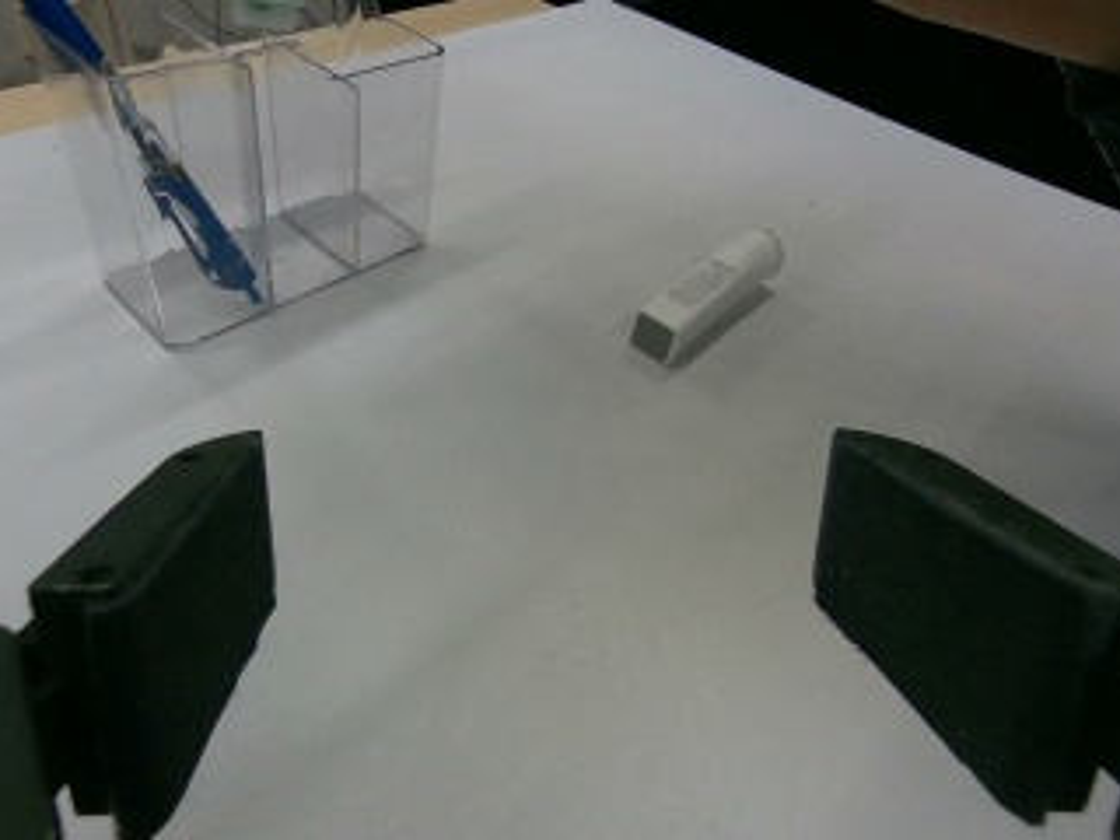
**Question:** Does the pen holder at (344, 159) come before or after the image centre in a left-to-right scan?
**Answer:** before

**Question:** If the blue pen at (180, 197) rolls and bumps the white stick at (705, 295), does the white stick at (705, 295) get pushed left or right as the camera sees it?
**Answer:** right

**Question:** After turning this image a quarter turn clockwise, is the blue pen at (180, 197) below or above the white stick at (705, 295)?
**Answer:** above

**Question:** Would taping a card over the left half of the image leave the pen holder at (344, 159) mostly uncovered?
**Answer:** no

